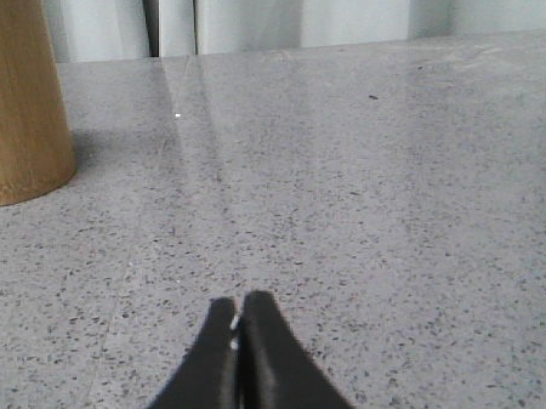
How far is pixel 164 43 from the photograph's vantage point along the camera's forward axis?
656 millimetres

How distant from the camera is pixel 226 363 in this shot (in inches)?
3.43

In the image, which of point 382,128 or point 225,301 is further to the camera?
point 382,128

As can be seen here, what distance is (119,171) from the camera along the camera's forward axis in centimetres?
38.7

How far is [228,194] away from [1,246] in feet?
0.416

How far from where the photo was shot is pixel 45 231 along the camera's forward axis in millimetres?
321

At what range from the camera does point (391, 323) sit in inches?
9.69

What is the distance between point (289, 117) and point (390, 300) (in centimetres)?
23.5

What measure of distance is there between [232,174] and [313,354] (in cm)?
16.9

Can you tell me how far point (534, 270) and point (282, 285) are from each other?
0.111 m

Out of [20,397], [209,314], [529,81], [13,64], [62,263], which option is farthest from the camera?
[529,81]

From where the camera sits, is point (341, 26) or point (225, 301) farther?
point (341, 26)

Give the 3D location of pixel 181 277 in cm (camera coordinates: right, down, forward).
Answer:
(-4.3, 3.4, 28.0)

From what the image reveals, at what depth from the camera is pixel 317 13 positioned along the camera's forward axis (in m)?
0.681

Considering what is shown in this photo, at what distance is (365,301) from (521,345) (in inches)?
2.36

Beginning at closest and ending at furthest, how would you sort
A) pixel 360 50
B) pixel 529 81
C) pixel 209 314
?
pixel 209 314, pixel 529 81, pixel 360 50

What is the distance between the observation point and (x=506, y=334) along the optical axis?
0.784 feet

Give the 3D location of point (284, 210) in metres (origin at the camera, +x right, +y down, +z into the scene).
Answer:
(0.006, 0.003, 0.332)

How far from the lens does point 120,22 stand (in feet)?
2.095

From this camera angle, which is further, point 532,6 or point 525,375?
point 532,6

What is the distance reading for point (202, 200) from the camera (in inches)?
13.64

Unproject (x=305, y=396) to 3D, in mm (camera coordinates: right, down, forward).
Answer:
(4, 25, 79)

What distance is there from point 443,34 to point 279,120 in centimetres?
33.9
